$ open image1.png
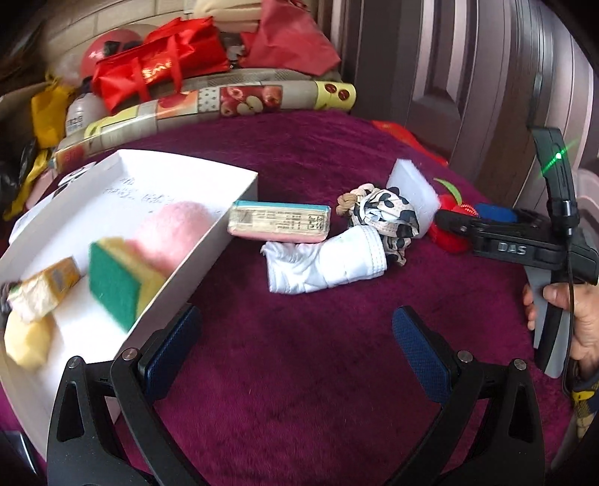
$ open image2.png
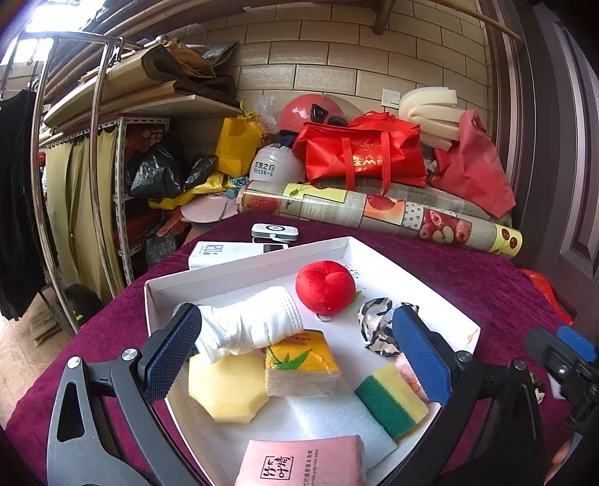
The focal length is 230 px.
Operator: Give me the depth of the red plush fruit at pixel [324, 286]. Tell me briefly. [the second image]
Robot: Its depth is about 234 millimetres.
